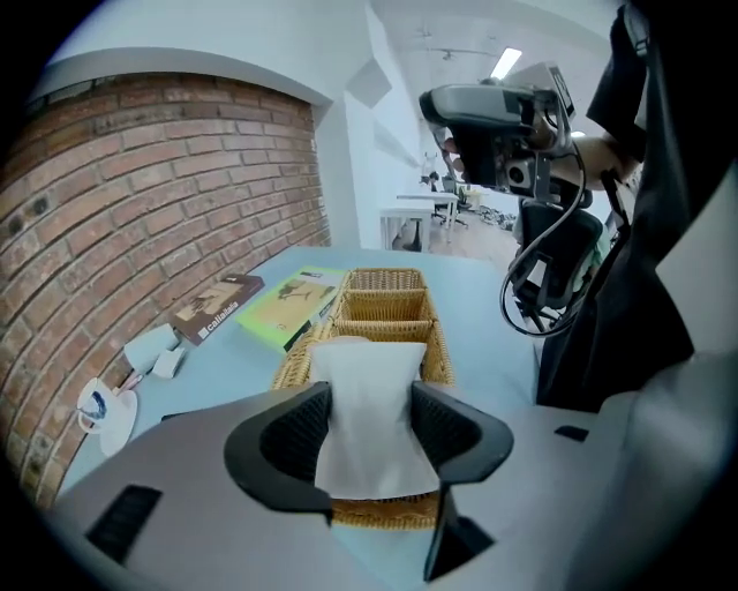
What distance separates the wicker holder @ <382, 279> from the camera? about 294 millimetres
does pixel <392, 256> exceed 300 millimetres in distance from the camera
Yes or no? yes
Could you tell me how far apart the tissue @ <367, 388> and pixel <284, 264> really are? about 592 millimetres
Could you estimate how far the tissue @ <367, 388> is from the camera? about 93 millimetres
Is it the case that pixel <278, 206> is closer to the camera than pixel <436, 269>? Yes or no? no
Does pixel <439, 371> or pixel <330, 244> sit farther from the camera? pixel <330, 244>
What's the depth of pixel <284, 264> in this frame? about 578 millimetres
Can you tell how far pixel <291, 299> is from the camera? about 344 millimetres
